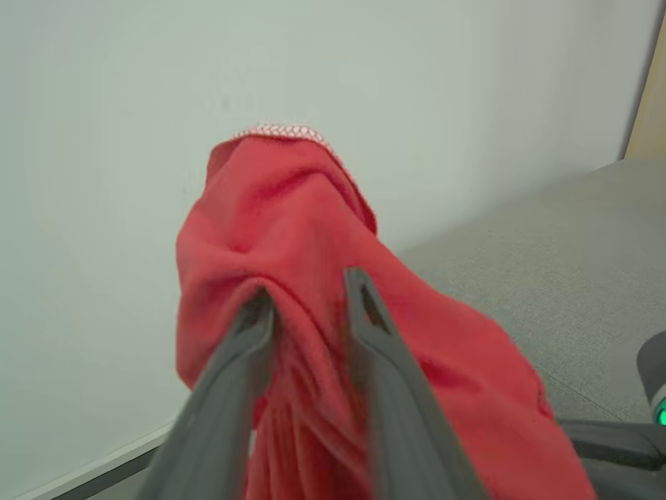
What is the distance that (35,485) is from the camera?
0.529 m

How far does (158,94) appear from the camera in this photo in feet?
1.567

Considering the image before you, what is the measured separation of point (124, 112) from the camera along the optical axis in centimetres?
46.0

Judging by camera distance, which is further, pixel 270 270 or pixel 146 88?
pixel 146 88

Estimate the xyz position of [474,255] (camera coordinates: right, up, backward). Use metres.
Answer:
(0.240, -0.009, -0.658)

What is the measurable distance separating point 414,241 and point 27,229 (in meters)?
0.744

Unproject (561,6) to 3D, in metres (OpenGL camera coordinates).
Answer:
(0.533, 0.568, -0.913)

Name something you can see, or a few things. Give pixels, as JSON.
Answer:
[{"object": "garment", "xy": [465, 371]}]

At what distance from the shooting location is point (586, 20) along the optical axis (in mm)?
910

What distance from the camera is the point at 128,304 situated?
1.763ft

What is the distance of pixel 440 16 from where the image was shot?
72.3 centimetres

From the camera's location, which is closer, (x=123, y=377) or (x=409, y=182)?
(x=123, y=377)

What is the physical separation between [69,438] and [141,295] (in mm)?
257

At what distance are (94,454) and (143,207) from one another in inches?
16.60

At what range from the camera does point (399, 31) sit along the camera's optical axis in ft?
2.234

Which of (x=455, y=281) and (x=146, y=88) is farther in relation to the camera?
(x=455, y=281)

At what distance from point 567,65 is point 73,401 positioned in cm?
124.6

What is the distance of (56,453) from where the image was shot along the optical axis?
0.537m
